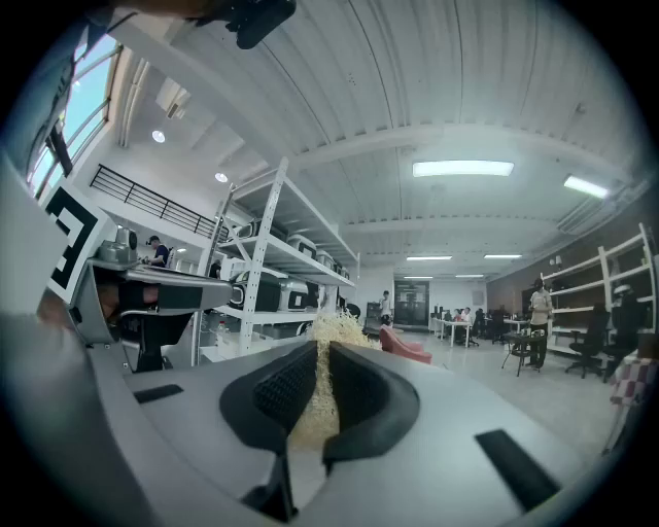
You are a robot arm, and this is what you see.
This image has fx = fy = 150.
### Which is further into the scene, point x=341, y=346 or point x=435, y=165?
Point x=435, y=165.

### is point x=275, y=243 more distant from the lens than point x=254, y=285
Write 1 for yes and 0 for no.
1

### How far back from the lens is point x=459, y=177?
5.2ft.

